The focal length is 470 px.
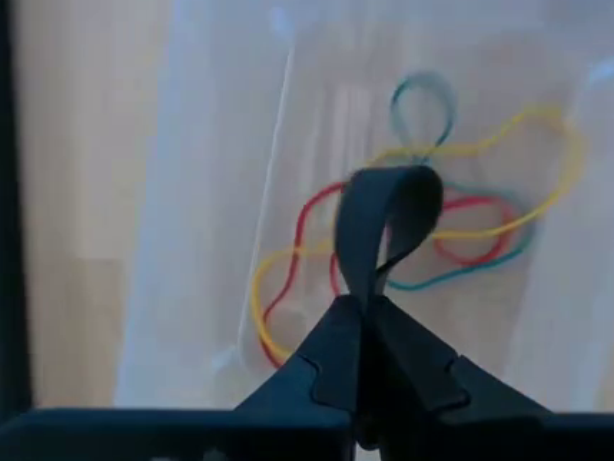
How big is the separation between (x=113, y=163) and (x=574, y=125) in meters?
0.193

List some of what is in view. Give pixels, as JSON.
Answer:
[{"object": "dark rubber band", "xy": [385, 219]}]

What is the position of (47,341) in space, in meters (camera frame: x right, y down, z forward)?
(-0.127, 0.055, 0.229)

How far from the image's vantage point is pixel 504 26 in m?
0.172

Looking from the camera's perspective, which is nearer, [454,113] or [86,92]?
[454,113]

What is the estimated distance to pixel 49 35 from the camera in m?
0.216

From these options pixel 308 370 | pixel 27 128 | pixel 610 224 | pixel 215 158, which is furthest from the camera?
pixel 27 128

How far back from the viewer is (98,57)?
212 mm

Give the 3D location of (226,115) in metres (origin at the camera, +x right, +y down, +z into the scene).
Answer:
(-0.034, -0.049, 0.200)

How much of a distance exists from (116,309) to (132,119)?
88 mm

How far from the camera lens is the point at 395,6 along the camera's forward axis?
18.1 centimetres

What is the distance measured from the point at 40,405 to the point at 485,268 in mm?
223

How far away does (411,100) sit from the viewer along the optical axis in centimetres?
18.2

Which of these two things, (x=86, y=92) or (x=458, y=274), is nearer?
(x=458, y=274)

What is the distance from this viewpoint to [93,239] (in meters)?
0.219

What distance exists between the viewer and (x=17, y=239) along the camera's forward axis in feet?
0.749

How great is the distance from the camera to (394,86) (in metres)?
0.183

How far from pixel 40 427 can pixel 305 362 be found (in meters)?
0.042
